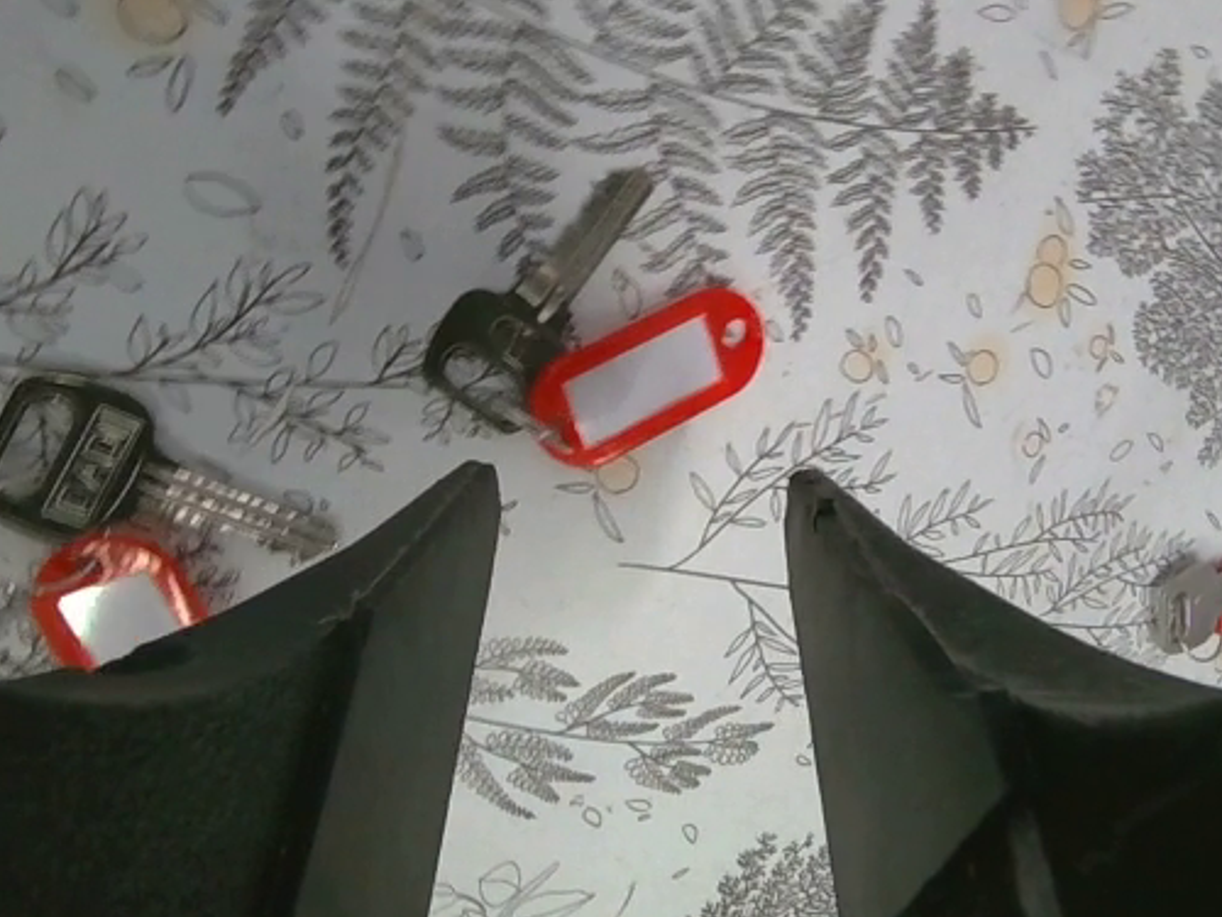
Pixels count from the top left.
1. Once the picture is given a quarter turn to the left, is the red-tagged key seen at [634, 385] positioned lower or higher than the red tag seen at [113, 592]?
Higher
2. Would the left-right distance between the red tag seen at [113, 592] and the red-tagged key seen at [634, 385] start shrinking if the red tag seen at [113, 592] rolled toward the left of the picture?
No
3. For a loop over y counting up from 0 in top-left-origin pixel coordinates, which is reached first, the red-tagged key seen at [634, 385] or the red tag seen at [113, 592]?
The red-tagged key
